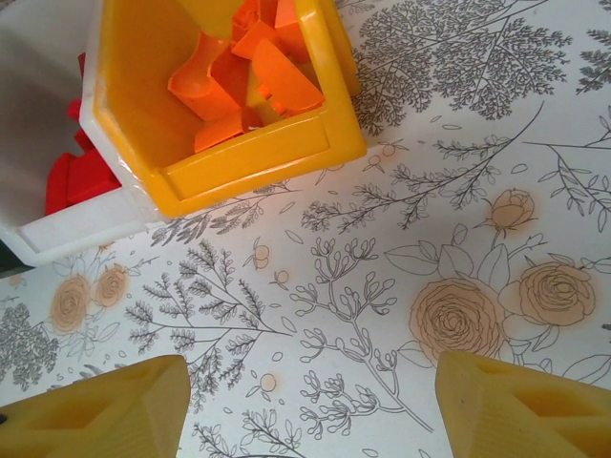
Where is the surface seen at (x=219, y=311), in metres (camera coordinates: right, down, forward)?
(-0.052, 0.048, 0.215)

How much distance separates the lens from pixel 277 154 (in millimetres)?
180

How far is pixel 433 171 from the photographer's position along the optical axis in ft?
0.613

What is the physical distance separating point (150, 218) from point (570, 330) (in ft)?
0.682

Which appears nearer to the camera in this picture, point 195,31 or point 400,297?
point 400,297

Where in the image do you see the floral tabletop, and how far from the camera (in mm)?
(458, 191), 179 mm

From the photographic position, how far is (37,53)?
0.927 ft

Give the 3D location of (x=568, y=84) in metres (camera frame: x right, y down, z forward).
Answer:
(0.122, -0.068, 0.172)

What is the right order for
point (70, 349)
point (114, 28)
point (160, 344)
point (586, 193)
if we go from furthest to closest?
point (70, 349)
point (160, 344)
point (114, 28)
point (586, 193)

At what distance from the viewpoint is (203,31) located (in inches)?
10.88

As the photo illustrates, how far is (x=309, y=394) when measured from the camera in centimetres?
18.1

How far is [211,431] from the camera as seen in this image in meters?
0.196

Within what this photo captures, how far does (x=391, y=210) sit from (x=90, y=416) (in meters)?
0.153

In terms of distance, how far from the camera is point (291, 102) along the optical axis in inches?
7.59

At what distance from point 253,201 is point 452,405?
0.547ft

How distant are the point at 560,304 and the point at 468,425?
0.101 metres

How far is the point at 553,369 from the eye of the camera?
145 mm
